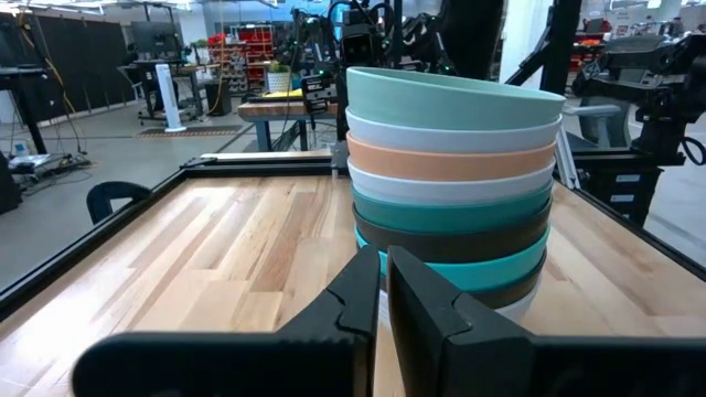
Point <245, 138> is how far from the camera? Close to 4536 millimeters.
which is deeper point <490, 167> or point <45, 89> Point <45, 89> is further away.
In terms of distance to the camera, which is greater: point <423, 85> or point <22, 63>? Point <22, 63> sits farther back.
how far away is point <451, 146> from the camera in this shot Somewhere near 203 millimeters.
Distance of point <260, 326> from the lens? Roughly 339 millimeters from the viewpoint.
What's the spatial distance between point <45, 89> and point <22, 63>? roughly 479 millimeters
